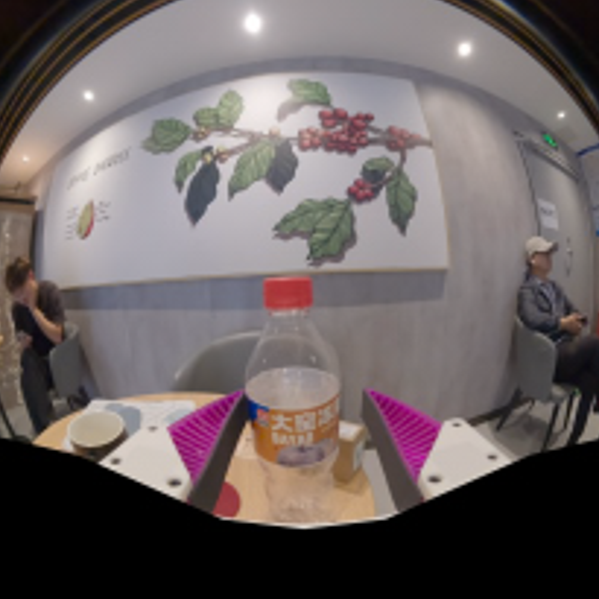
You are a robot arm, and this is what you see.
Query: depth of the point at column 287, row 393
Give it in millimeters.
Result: roughly 132 mm
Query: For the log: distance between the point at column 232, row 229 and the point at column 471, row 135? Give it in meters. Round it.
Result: roughly 1.57 m
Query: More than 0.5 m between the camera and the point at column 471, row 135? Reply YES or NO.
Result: YES
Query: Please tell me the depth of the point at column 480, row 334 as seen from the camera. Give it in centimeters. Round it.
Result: roughly 124 cm
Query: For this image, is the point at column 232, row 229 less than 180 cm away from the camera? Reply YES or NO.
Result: YES
